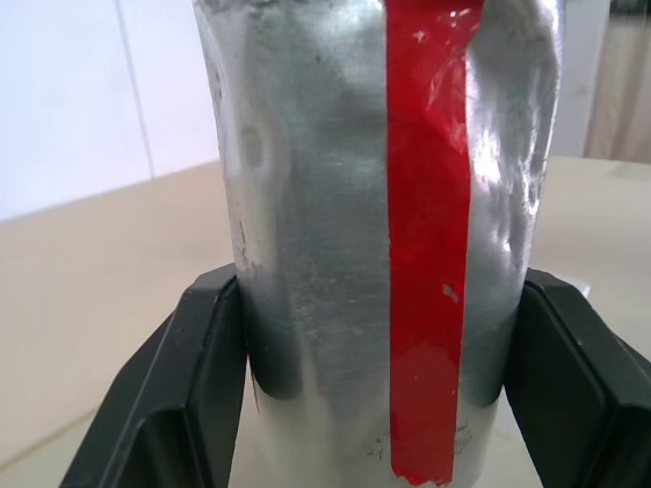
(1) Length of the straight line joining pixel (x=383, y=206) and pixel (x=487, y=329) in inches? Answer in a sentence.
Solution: The 3D distance between pixel (x=383, y=206) and pixel (x=487, y=329) comes to 1 inch.
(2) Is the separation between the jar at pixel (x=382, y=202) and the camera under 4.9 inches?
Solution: Yes.
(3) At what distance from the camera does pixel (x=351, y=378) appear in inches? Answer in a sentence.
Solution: In camera coordinates, pixel (x=351, y=378) has a depth of 3 inches.
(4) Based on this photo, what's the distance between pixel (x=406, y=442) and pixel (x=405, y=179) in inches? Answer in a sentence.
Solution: The direct distance between pixel (x=406, y=442) and pixel (x=405, y=179) works out to 2 inches.
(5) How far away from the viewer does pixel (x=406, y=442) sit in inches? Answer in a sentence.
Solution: Looking through the camera, pixel (x=406, y=442) is about 3 inches away.
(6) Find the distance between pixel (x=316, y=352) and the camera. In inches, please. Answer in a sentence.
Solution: Relative to the camera, pixel (x=316, y=352) sits at a depth of 3 inches.
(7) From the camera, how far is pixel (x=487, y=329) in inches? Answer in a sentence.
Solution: Measured from the camera, pixel (x=487, y=329) is 3 inches away.
